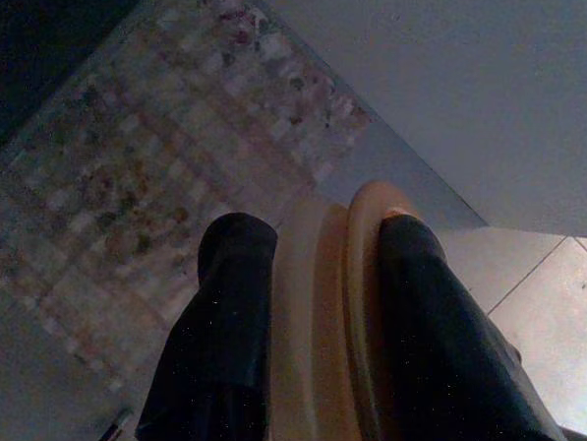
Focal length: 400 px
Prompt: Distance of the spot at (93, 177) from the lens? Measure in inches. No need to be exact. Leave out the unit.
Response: 27

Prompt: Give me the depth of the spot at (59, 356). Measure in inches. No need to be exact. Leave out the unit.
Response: 27

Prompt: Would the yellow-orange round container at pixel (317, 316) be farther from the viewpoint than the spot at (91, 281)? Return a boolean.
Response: false

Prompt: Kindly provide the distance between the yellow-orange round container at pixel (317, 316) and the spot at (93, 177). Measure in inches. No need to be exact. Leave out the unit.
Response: 28

